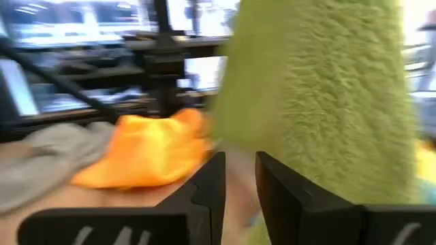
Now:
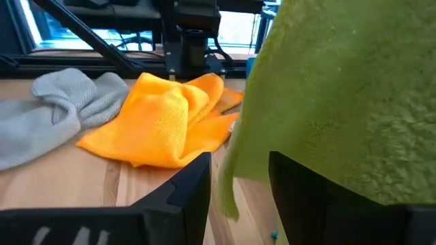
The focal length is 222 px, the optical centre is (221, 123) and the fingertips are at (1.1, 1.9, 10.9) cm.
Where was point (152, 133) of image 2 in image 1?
[138, 160]
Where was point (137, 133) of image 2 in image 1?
[126, 163]
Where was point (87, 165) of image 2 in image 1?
[82, 198]
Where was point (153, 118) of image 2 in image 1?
[138, 148]
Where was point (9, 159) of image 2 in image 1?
[10, 202]
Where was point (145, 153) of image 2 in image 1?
[134, 177]
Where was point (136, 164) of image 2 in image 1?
[127, 187]
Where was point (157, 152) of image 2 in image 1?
[145, 174]
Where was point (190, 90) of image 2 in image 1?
[170, 122]
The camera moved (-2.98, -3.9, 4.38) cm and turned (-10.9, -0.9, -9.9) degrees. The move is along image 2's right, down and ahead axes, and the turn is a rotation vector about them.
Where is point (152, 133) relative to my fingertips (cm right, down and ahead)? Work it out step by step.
Match in image 1: (138, 160)
Lens distortion: small
Corrected for the turn = (138, 160) rotated by (10.9, 0.9, 9.9) degrees = (141, 103)
Disparity in y = 103 - 133 = -30 px
Pixels from centre = 103 - 123 = -20 px
Depth = (focal length × move down - pixels from centre × move ahead) / disparity = (222 × (-3.9) - (-20) × 4.38) / (-30) = (-865.8 - (-87.6)) / (-30) = -778.2 / (-30) = 25.9 cm
Right of the camera ≈ -8.2 cm
Down from the camera ≈ 1.1 cm
Offset = (right, down, depth) - fingertips = (-8.2, 1.1, 25.9) - (1.1, 1.9, 10.9) = (-9.3, -0.8, 15.0) cm
Between the fingers? no
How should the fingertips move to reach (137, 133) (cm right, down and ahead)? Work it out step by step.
Match in image 1: (126, 163)
Lens distortion: small
Corrected for the turn = (126, 163) rotated by (10.9, 0.9, 9.9) degrees = (129, 104)
Disparity in y = 104 - 133 = -29 px
Pixels from centre = 104 - 123 = -19 px
Depth = (focal length × move down - pixels from centre × move ahead) / disparity = (222 × (-3.9) - (-19) × 4.38) / (-29) = (-865.8 - (-83.22)) / (-29) = -782.58 / (-29) = 27.0 cm
Right of the camera = (x - centre x) × depth / focal length = (137 - 221) × 27.0 / 222 = -10.2 cm
Down from the camera = (y - centre y) × depth / focal length = (133 - 123) × 27.0 / 222 = 1.2 cm
Offset = (right, down, depth) - fingertips = (-10.2, 1.2, 27.0) - (1.1, 1.9, 10.9) = (-11.3, -0.7, 16.1) cm
Between the fingers? no
